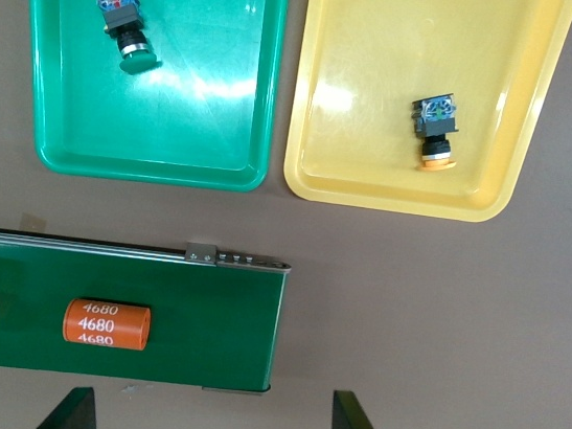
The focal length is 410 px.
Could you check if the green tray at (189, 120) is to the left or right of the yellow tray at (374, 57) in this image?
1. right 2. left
2. left
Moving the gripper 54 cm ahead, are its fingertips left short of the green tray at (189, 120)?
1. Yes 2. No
2. No
